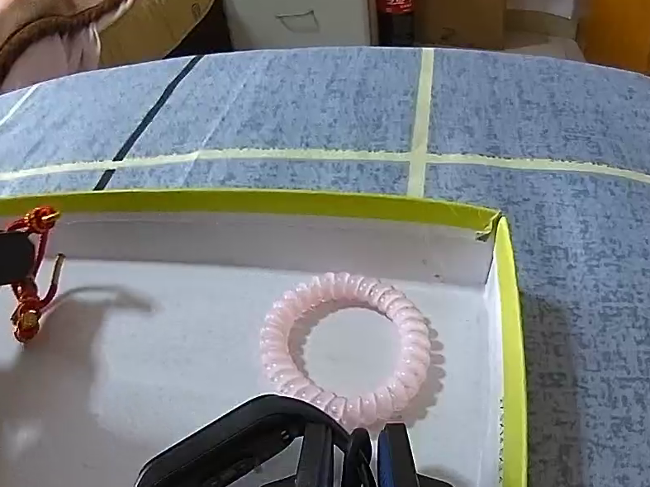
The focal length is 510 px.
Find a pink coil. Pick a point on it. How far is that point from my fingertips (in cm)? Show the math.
Where the fingertips would meet: at (353, 454), depth ≈ 12.9 cm
Pink coil: at (342, 290), depth ≈ 16.4 cm
Ahead = object depth − fingertip depth = 16.4 − 12.9 = 3.5 cm
Right of the fingertips ≈ -0.3 cm
Down from the fingertips ≈ -4.4 cm
Total distance = √(ahead² + right² + down²) = √(3.5² + (-0.3)² + (-4.4)²) = 5.6 cm
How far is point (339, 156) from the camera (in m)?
0.221
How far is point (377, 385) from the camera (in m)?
0.149
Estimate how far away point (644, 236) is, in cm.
17.8
